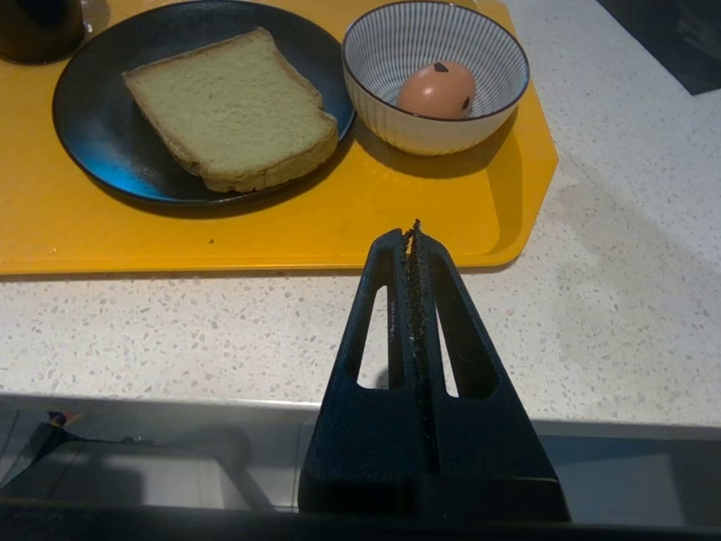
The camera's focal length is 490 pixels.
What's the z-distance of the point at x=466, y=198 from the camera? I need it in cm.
33.0 cm or so.

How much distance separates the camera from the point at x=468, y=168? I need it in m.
It's 0.342 m away.

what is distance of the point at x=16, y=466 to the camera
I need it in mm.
The camera is 992 mm from the point at x=16, y=466.

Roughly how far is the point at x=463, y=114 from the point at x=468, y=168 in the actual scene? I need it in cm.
I'd say 3.8 cm.

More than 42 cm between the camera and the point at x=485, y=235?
no

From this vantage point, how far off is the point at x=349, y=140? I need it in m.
It's roughly 0.344 m from the lens.

